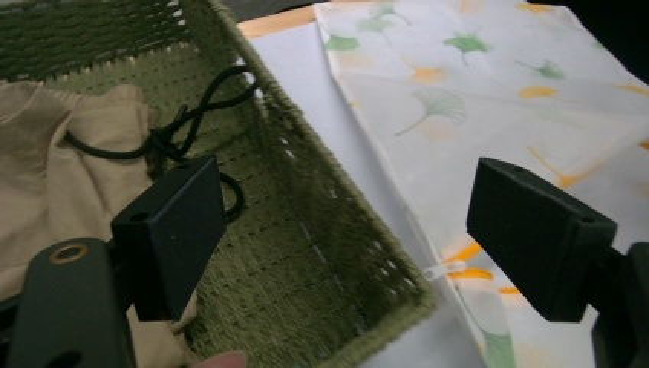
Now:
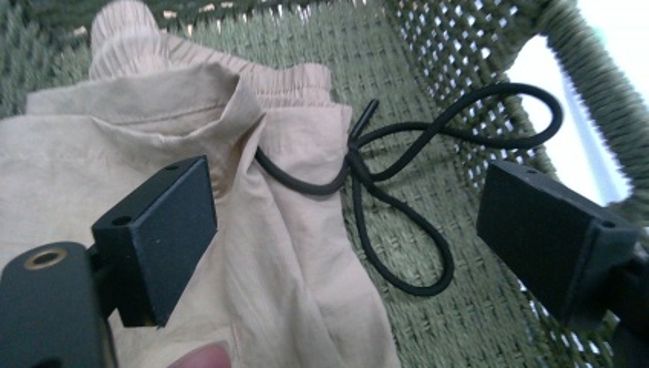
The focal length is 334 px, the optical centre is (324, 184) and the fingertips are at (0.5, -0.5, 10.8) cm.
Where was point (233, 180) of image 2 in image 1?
[47, 152]
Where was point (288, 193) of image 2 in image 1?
[96, 160]
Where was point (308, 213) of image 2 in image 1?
[111, 170]
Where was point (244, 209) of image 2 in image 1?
[56, 169]
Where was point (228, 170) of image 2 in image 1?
[45, 150]
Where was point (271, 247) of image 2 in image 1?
[78, 190]
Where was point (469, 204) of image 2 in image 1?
[261, 161]
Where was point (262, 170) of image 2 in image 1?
[75, 148]
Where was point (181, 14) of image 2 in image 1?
[32, 74]
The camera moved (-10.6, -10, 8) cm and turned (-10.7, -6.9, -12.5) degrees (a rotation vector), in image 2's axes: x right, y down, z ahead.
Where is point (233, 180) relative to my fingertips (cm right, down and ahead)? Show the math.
Match in image 1: (47, 152)
Lens distortion: small
Without the rotation = (47, 152) rotated by (10.7, 6.9, 12.5) degrees = (116, 39)
Disparity in y = 39 − 180 = -141 px
Pixels from centre = 39 − 184 = -145 px
Depth = (focal length × move down − pixels from centre × move ahead) / disparity = (334 × (-10) − (-145) × 8) / (-141) = (-3340 − (-1160)) / (-141) = -2180 / (-141) = 15.5 cm
Right of the camera = (x − centre x) × depth / focal length = (233 − 324) × 15.5 / 334 = -4.2 cm
Down from the camera = (y − centre y) × depth / focal length = (180 − 184) × 15.5 / 334 = -0.2 cm
Offset = (right, down, depth) − fingertips = (-4.2, -0.2, 15.5) − (0.5, -0.5, 10.8) = (-4.7, 0.3, 4.7) cm
Between the fingers? no
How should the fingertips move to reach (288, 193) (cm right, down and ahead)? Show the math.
Match in image 1: (96, 160)
Lens distortion: small
Without the rotation = (96, 160) rotated by (10.7, 6.9, 12.5) degrees = (159, 56)
Disparity in y = 56 − 193 = -137 px
Pixels from centre = 56 − 184 = -128 px
Depth = (focal length × move down − pixels from centre × move ahead) / disparity = (334 × (-10) − (-128) × 8) / (-137) = (-3340 − (-1024)) / (-137) = -2316 / (-137) = 16.9 cm
Right of the camera = (x − centre x) × depth / focal length = (288 − 324) × 16.9 / 334 = -1.8 cm
Down from the camera = (y − centre y) × depth / focal length = (193 − 184) × 16.9 / 334 = 0.5 cm
Offset = (right, down, depth) − fingertips = (-1.8, 0.5, 16.9) − (0.5, -0.5, 10.8) = (-2.3, 1.0, 6.1) cm
Between the fingers? no
